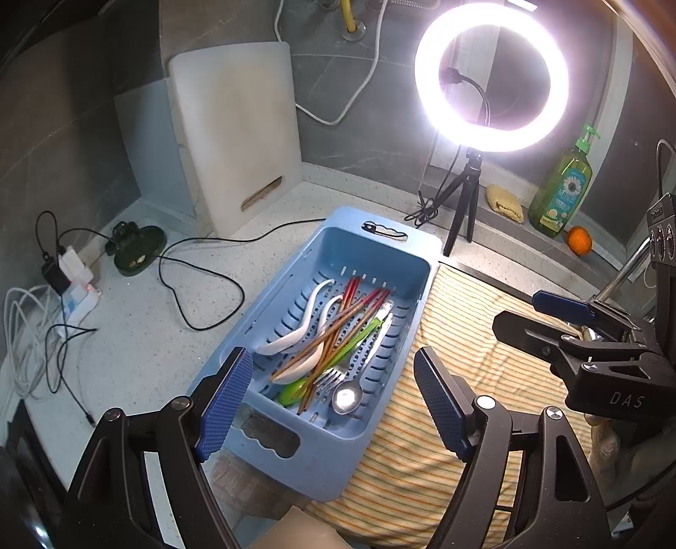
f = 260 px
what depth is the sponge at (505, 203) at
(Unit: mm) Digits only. 452
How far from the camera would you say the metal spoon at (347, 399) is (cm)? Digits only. 28
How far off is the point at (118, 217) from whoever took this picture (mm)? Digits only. 444
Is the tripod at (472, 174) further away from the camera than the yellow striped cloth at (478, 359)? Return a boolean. true
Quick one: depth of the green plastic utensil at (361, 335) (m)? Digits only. 0.34
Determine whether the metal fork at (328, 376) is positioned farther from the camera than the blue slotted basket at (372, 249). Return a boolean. false
